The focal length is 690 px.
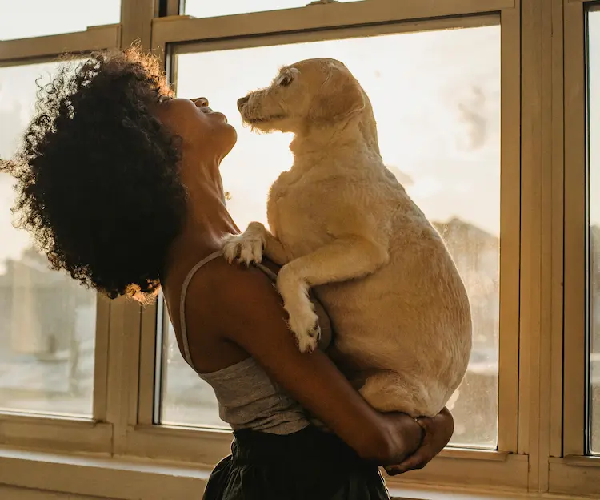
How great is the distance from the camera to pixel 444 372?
1.20 meters

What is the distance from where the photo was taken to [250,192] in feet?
6.97

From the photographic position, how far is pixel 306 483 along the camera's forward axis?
116 centimetres

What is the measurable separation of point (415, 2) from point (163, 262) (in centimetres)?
107

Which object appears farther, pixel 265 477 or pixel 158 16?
pixel 158 16

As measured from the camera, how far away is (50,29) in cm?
239

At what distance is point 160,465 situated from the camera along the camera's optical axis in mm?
2086

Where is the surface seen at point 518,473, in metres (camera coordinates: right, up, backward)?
(0.56, -0.57, -1.78)

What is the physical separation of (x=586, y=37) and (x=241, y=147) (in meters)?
1.01

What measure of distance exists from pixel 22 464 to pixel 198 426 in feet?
1.81

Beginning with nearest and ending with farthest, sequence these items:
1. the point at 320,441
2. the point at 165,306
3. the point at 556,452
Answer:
the point at 320,441 < the point at 556,452 < the point at 165,306

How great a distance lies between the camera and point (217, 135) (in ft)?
4.53

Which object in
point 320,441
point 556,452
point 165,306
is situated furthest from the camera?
point 165,306

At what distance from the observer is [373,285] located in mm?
1190

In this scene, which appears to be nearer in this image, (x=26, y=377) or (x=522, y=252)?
(x=522, y=252)

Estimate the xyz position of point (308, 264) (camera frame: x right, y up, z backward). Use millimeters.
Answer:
(14, -24, -1149)

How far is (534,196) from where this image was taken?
5.82 feet

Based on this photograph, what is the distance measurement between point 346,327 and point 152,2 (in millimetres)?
1455

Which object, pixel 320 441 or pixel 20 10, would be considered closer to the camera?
pixel 320 441

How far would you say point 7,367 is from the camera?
8.04 feet

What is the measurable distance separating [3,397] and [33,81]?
1.11 m

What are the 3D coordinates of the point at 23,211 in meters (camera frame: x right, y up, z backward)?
(-0.56, 0.08, -1.41)

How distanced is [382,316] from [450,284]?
137 mm
